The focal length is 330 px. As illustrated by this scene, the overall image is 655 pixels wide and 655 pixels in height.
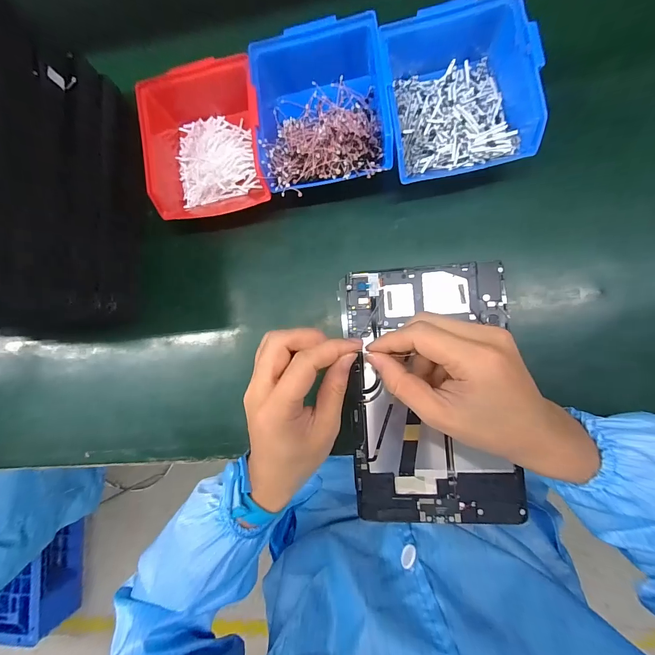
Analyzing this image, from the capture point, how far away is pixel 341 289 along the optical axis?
0.340 meters

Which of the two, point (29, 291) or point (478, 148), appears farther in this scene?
point (478, 148)

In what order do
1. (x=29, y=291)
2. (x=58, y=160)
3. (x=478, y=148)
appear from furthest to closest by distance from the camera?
(x=478, y=148), (x=58, y=160), (x=29, y=291)

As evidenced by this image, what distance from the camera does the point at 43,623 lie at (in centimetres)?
103.2

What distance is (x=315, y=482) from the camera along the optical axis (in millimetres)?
476

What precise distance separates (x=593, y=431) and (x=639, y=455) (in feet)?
0.089

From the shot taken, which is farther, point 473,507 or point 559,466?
point 473,507

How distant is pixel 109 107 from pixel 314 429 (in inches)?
14.75

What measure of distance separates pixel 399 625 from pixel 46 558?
1361 millimetres

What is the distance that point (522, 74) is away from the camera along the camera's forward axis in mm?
287

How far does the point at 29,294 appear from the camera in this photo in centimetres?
24.8

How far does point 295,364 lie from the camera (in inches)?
8.93

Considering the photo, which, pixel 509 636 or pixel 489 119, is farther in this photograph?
pixel 489 119

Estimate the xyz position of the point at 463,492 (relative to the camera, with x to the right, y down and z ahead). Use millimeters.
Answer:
(126, 152, 308)

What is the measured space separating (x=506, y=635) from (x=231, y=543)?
21.2cm

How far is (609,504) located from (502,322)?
154mm

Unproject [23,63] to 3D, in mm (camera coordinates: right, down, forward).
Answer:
(-233, -202, 254)

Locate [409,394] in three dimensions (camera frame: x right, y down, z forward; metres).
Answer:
(0.057, 0.047, 0.232)

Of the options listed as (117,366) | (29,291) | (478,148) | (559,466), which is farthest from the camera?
(117,366)

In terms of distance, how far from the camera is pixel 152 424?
14.77 inches

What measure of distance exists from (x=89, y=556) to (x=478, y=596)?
4.756 feet

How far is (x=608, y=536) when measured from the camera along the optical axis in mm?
261

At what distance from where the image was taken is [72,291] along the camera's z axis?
28.6cm
